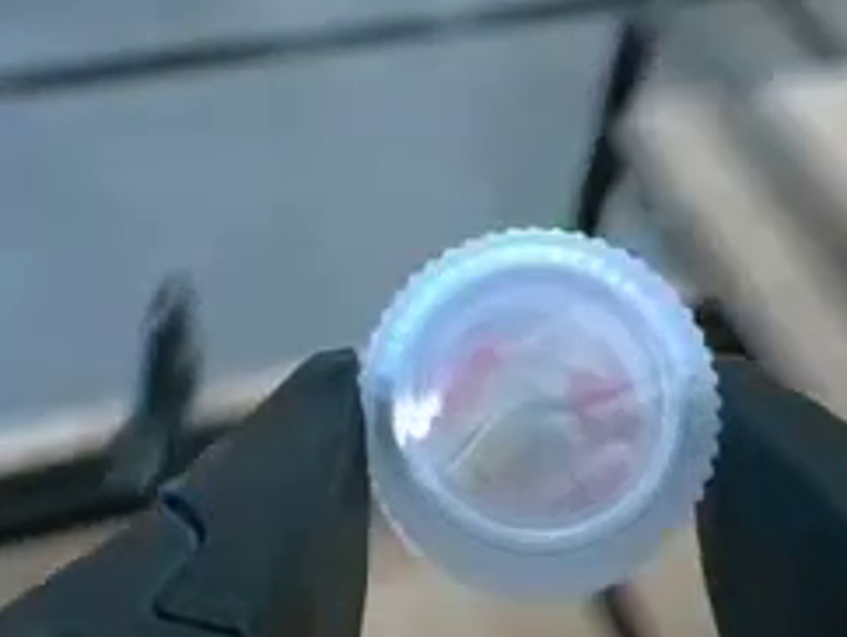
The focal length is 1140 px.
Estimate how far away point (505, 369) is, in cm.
11.0
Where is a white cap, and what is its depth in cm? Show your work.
Location: (533, 365)
Endpoints: (539, 232), (539, 593)
Apparent size = 593 - 232 = 361 px
True size ≈ 3.5 cm
Depth = focal length * true size / apparent size = 1140 * 3.5 / 361 = 11.1 cm
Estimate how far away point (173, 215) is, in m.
1.531
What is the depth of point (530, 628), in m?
0.341
